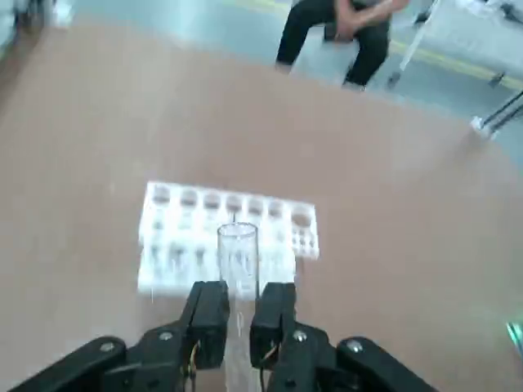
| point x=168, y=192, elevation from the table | 0.10 meters |
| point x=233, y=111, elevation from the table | 0.00 meters |
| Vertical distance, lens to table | 0.44 meters |
